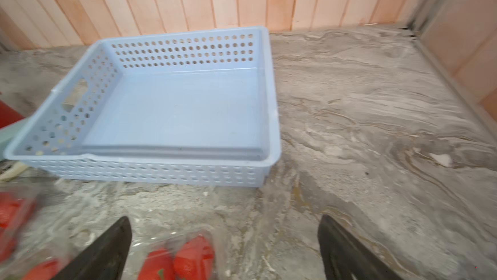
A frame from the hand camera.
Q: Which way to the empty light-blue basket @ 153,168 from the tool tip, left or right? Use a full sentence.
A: To center on the empty light-blue basket @ 153,168, the arm must translate left.
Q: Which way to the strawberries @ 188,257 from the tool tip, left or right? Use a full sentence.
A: To center on the strawberries @ 188,257, the arm must translate left.
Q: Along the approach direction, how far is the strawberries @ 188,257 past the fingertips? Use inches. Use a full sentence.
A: The gripper's remaining advance to be level with the strawberries @ 188,257 is 2.2in.
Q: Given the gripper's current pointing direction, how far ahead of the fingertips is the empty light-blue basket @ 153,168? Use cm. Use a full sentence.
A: Counting only the direction the gripper points, the empty light-blue basket @ 153,168 is ahead of the jaw tips by 13.0cm.
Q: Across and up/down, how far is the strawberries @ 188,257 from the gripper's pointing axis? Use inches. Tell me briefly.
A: You'd move 1.6in to the left and 4.8in down.
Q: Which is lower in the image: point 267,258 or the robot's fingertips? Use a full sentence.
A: In the image, point 267,258 appears lower than the robot's fingertips.
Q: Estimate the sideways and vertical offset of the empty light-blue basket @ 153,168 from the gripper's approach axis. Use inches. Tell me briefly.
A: Move 3.8in to the left and 3.0in down.
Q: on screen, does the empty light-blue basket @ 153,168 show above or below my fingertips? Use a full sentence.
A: In the shot, the empty light-blue basket @ 153,168 is above the fingertips.
